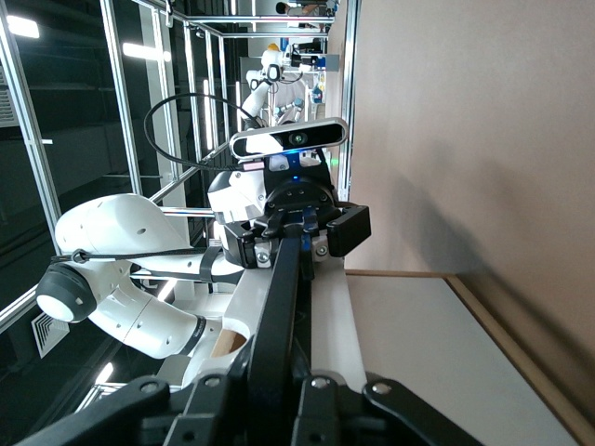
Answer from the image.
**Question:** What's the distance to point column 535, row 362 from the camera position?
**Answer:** The range from the camera to point column 535, row 362 is 23 centimetres.

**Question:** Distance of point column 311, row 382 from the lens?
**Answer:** Point column 311, row 382 has a depth from the camera of 11 centimetres.

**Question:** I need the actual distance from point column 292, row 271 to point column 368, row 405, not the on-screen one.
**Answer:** The segment joining point column 292, row 271 and point column 368, row 405 has a length of 9 centimetres.

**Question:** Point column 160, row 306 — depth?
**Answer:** Measured from the camera, point column 160, row 306 is 71 centimetres away.

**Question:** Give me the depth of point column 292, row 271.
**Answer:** Point column 292, row 271 appears at a camera distance of 18 centimetres.

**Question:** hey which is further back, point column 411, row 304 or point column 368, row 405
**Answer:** In terms of distance to the camera, between point column 411, row 304 and point column 368, row 405 the larger belongs to point column 411, row 304.

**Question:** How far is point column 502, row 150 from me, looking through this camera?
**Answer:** Point column 502, row 150 sits 28 centimetres from the camera.

